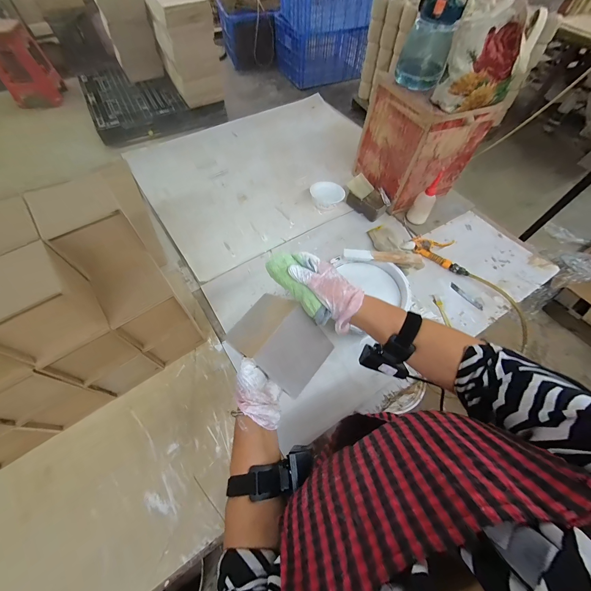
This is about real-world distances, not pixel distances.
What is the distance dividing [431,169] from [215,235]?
2.260 feet

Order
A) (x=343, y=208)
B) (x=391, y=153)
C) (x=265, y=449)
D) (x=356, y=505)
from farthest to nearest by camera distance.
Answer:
(x=343, y=208)
(x=391, y=153)
(x=265, y=449)
(x=356, y=505)

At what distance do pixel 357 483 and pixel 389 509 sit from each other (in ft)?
0.138

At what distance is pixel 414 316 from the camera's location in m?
0.382

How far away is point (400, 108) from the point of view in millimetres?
732

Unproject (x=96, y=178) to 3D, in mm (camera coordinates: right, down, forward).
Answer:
(-719, -424, 968)

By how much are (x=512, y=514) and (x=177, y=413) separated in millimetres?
577

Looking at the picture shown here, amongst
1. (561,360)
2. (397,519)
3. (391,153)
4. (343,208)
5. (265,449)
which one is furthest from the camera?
(561,360)

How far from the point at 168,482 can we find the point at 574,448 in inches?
23.91

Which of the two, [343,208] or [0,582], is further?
[343,208]

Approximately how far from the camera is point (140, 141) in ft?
7.447

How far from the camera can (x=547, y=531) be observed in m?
0.161

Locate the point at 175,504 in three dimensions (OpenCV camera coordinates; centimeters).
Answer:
(-22.5, 39.3, 50.2)

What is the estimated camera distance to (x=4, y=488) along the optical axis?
0.513 m

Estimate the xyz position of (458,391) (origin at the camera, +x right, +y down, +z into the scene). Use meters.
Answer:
(0.210, 0.124, 0.344)

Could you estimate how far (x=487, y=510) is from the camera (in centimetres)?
17.5

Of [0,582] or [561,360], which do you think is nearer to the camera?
[0,582]

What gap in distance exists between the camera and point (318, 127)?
3.732ft

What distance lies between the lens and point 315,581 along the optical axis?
201 millimetres

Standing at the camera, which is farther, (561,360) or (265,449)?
(561,360)

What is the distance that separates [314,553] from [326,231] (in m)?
0.772

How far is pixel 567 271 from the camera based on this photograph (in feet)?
4.815

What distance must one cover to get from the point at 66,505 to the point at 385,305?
2.249ft
